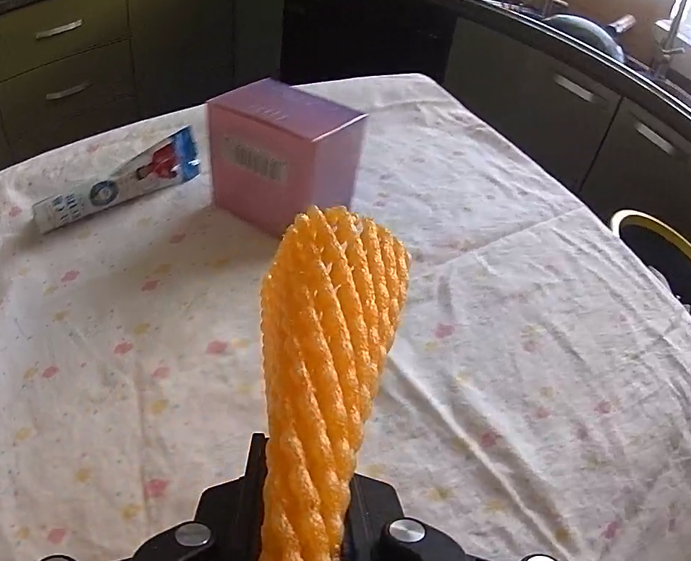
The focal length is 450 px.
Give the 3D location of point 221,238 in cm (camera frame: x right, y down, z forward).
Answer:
(-7.5, -2.7, 26.6)

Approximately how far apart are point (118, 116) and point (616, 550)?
1.618 metres

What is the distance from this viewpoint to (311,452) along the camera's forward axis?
77 millimetres

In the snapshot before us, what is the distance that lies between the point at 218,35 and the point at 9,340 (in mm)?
1529

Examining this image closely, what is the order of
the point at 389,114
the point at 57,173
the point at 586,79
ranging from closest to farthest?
the point at 57,173
the point at 389,114
the point at 586,79

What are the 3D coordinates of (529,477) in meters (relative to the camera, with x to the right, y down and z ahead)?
(0.091, 0.090, 0.186)

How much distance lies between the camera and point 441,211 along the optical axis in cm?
32.4

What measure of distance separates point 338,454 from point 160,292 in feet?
0.598

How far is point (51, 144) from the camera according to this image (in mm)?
1177

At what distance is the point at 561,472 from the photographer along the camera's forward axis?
19.0cm

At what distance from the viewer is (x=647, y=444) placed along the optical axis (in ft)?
0.685

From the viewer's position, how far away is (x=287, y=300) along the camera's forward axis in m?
0.098

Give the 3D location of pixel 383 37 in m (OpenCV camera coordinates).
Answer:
(0.113, -0.632, 1.034)

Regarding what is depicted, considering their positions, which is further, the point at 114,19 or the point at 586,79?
the point at 114,19

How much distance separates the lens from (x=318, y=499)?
0.237ft

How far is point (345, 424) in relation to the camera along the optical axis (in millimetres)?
84

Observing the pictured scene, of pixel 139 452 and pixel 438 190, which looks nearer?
pixel 139 452

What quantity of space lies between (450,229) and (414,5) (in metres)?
0.883

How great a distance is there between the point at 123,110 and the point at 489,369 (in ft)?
4.919

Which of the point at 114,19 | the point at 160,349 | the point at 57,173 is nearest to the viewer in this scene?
the point at 160,349

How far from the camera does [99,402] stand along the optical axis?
17.7 centimetres

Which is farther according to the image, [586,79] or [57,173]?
[586,79]

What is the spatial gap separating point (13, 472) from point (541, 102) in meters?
0.996
